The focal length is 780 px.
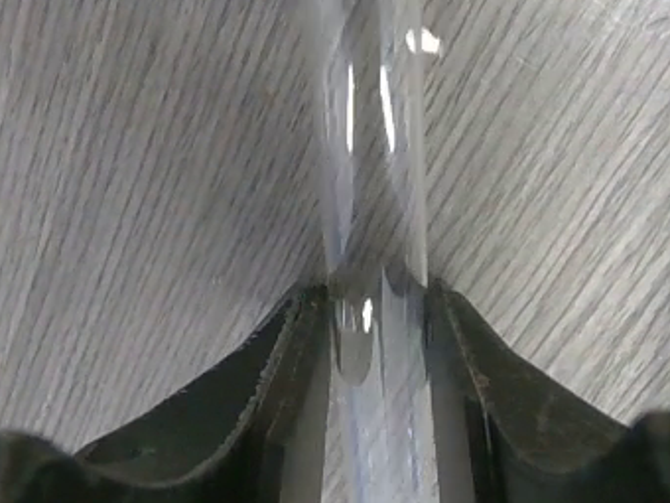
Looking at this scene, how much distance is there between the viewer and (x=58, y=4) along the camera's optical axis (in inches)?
4.98

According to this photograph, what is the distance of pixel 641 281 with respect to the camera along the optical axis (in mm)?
146

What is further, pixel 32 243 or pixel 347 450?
pixel 347 450

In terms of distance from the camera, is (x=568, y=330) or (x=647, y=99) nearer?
(x=647, y=99)

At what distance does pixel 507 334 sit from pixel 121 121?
84 millimetres

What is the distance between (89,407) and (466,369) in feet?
0.340

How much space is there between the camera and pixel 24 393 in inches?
6.75

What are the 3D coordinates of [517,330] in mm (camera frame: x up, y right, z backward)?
(-16, 37, -154)

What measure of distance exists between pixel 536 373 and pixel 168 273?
0.266 ft

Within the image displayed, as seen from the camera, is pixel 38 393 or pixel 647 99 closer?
pixel 647 99

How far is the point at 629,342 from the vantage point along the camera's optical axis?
15.4cm

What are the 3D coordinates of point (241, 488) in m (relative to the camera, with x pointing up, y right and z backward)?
(-0.019, -0.008, -0.065)

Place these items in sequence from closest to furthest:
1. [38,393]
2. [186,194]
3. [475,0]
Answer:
[475,0], [186,194], [38,393]

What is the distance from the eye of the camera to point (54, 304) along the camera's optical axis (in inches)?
6.25

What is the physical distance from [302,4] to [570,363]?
9.0 cm

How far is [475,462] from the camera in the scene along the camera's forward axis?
0.078 meters

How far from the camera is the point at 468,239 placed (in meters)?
0.144

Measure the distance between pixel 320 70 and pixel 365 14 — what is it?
12 mm

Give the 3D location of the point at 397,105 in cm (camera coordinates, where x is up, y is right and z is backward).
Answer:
(2.5, 1.1, -13.0)

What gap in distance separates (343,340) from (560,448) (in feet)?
0.284

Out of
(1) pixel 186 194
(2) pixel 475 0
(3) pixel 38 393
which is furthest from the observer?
(3) pixel 38 393

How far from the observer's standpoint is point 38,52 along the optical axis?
13.1cm

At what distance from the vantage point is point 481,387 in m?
0.091
